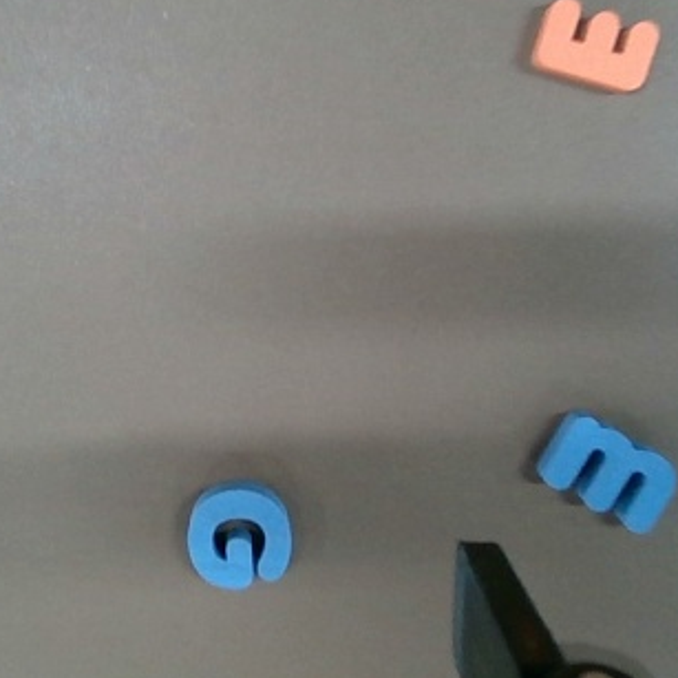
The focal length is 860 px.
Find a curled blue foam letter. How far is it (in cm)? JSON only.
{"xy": [239, 513], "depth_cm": 25.8}
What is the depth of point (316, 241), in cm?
25.8
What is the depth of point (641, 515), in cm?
25.6
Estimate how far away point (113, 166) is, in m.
0.257
